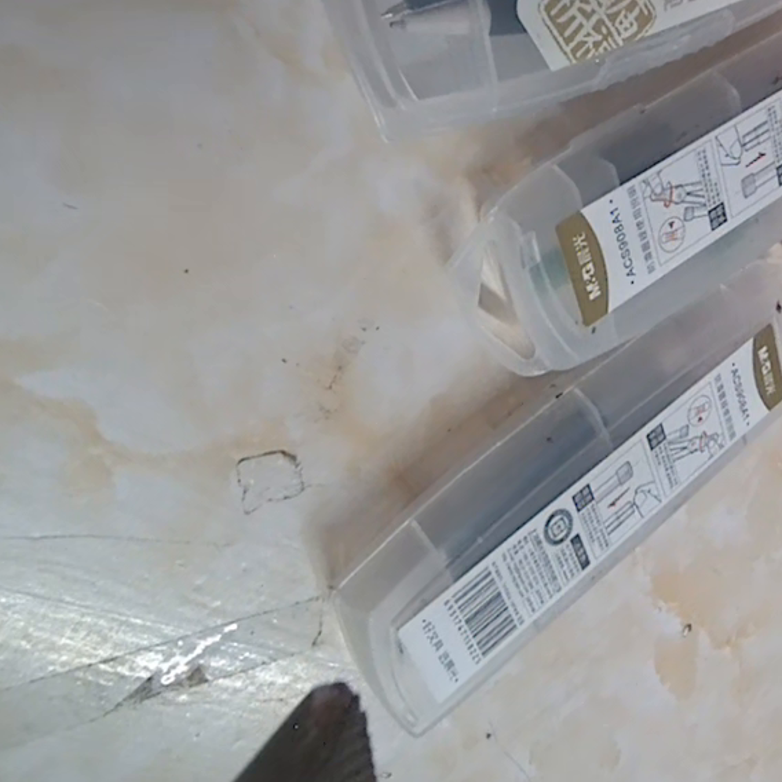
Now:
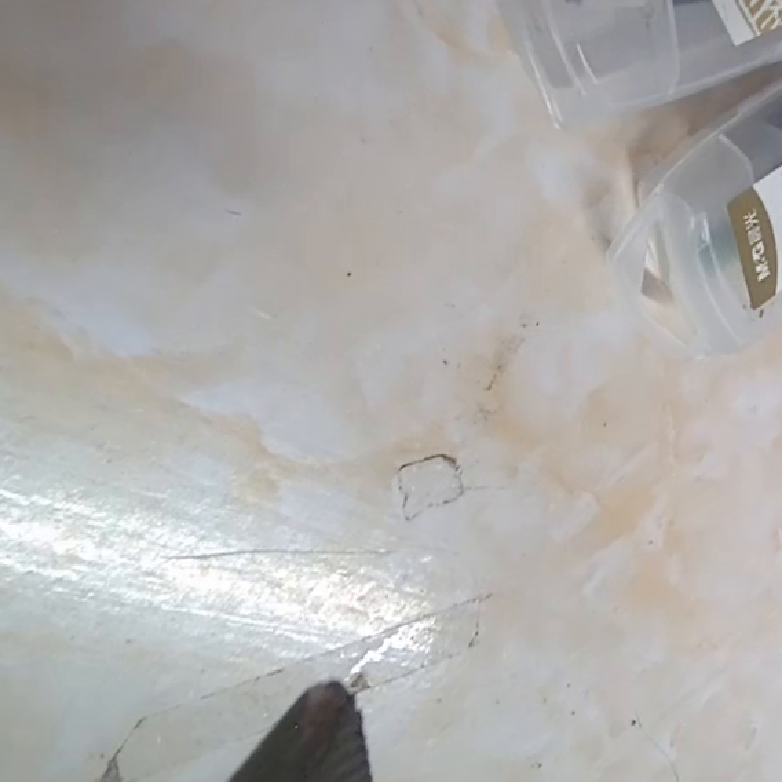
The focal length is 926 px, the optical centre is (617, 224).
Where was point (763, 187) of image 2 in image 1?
[590, 213]
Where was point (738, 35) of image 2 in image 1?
[554, 62]
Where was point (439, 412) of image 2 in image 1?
[279, 408]
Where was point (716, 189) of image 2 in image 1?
[545, 211]
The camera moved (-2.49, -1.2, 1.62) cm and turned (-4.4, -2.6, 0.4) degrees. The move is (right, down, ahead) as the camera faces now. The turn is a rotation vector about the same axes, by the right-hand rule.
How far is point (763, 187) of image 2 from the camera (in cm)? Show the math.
Same point in image 1: (590, 213)
Lens distortion: small
Without the rotation = (590, 213) rotated by (4.4, 2.6, -0.4) degrees = (632, 142)
Parallax in x = 632 - 763 = -131 px
Pixels from centre = 632 - 617 = 15 px
Depth = (focal length * move right - pixels from centre * move ahead) / parallax = (926 * (-2.49) - 15 * 1.62) / (-131) = (-2305.74 - 24.3) / (-131) = -2330.04 / (-131) = 17.8 cm
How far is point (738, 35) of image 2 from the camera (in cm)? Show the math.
Same point in image 1: (554, 62)
Lens distortion: small, but non-square pixels can throw off triangulation
Depth by eye ≈ 15.9 cm
